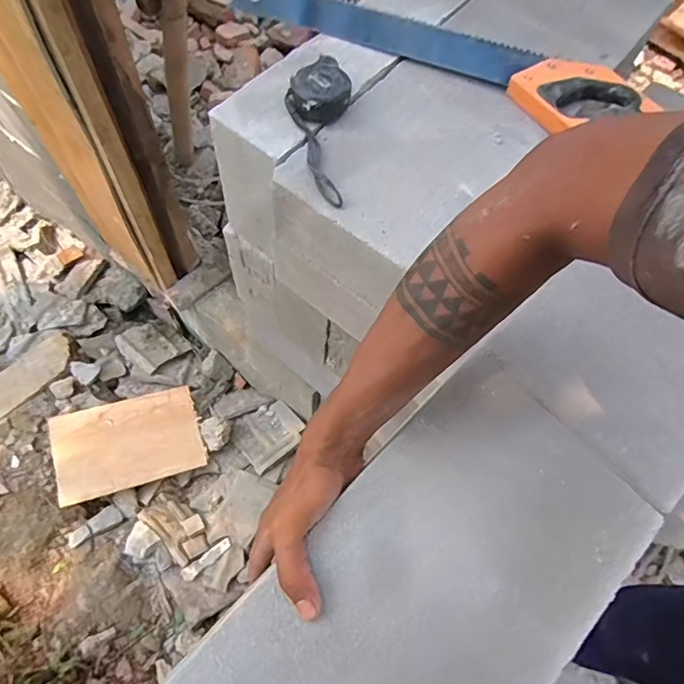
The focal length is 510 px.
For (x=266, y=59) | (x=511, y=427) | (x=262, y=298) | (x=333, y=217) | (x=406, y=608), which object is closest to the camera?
(x=406, y=608)

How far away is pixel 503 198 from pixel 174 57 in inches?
52.31

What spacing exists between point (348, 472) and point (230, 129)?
0.372m

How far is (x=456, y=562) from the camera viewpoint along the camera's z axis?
0.386 m

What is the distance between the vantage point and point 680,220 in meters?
0.207

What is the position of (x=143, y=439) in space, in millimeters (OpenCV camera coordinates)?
(-514, 253, 1334)

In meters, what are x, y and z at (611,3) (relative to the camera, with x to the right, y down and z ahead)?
(0.352, -0.443, 0.673)

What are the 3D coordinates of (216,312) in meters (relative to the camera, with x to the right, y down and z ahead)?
(-0.323, -0.076, 1.327)

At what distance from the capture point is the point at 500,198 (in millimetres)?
297

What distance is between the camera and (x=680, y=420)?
442 millimetres

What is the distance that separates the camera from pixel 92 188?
1.085 meters

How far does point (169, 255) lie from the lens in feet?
3.993

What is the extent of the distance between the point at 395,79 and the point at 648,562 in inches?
45.69

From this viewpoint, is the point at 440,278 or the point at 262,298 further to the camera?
the point at 262,298

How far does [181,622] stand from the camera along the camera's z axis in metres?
1.137

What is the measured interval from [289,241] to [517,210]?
0.346 metres

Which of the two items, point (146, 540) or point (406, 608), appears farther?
point (146, 540)

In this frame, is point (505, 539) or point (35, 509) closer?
point (505, 539)

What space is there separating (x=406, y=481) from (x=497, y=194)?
0.223 metres

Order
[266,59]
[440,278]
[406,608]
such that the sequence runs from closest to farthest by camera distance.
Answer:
[440,278]
[406,608]
[266,59]

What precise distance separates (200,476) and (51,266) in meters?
0.812

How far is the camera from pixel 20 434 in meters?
1.310

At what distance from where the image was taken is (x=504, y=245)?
0.291m
